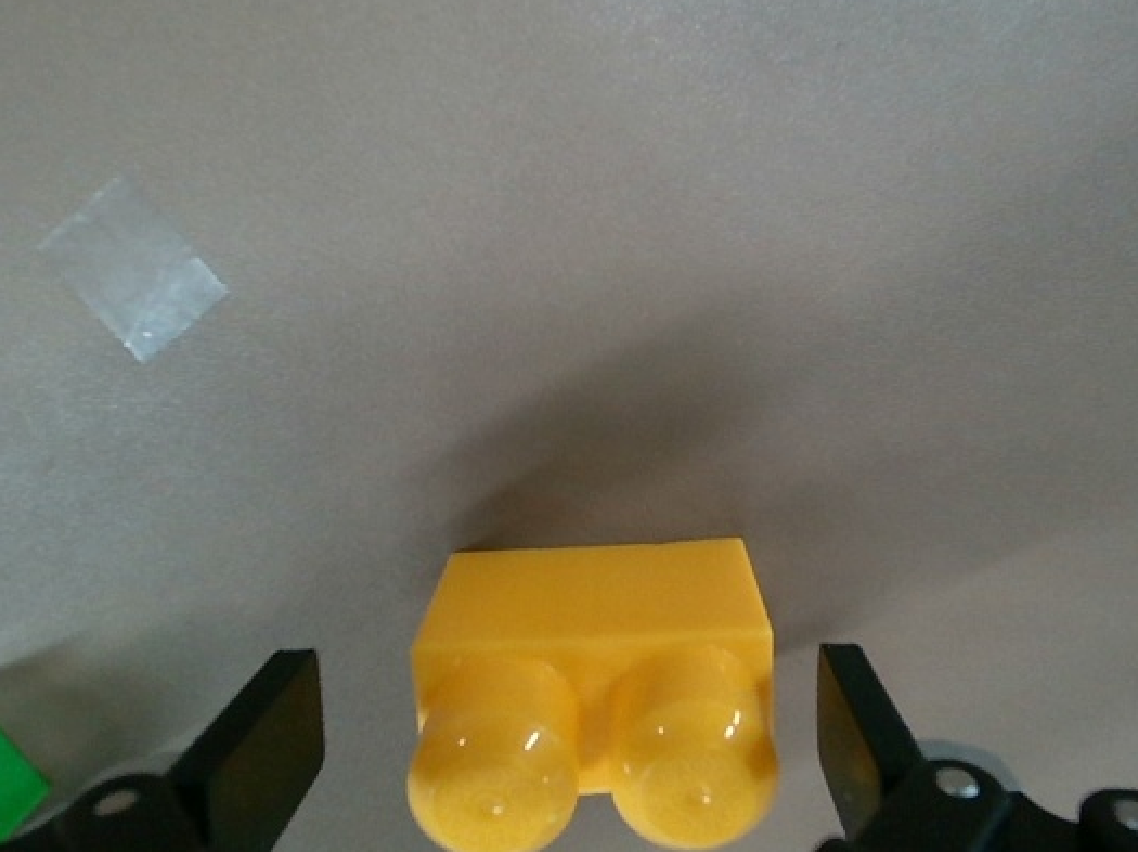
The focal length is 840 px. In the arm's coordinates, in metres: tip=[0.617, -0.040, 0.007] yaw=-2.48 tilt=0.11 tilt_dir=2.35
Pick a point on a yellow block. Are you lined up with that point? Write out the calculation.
Yellow block: pixel (588, 670)
Going straight down, the gripper lands at: (573, 663)
Gap right in the image ≈ 0.004 m
Gap up in the image ≈ 0.010 m
Image right, in the arm's axes = (cos(yaw), sin(yaw)) = (cos(-2.48), sin(-2.48)) = (-0.789, -0.614)
Image up, in the arm's axes = (-sin(yaw), cos(yaw)) = (0.614, -0.789)
Move = gap right × image right + gap up × image up = 0.004 × (-0.789, -0.614) + 0.010 × (0.614, -0.789) = (0.003, -0.010) m
Target = tip + move = (0.617, -0.040) + (0.003, -0.010) = (0.620, -0.050) m
Distance to move = √(0.003² + (-0.010)²) = 0.010 m
Lined up (within 0.02 m)? 0.010 < 0.02, so yes
